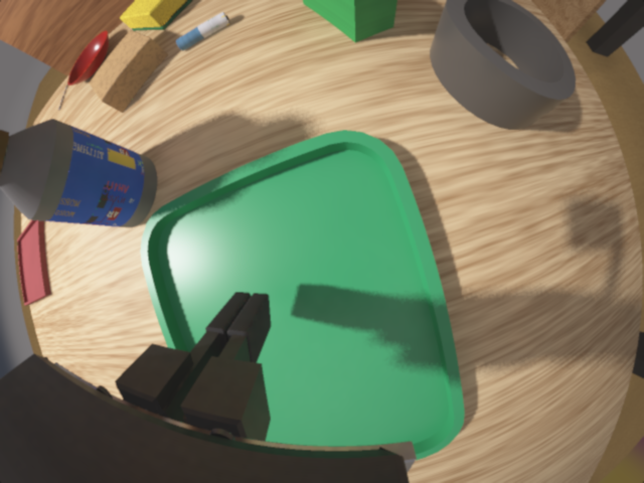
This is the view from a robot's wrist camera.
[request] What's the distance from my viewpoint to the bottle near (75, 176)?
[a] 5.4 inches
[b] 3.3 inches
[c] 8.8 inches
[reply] [b] 3.3 inches
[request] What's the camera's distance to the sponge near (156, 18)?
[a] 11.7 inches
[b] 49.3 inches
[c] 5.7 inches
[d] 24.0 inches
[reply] [c] 5.7 inches
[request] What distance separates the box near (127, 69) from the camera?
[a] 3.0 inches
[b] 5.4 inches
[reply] [b] 5.4 inches
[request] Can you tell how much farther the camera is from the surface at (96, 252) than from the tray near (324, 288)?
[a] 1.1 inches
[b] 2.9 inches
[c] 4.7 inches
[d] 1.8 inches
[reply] [a] 1.1 inches
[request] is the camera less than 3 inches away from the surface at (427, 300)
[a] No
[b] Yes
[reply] [a] No
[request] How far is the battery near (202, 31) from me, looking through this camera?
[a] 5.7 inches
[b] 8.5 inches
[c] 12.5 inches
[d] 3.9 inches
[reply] [a] 5.7 inches
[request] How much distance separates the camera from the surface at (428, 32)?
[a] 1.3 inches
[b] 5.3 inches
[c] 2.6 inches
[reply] [b] 5.3 inches
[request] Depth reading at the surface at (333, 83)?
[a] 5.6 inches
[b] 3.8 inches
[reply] [a] 5.6 inches
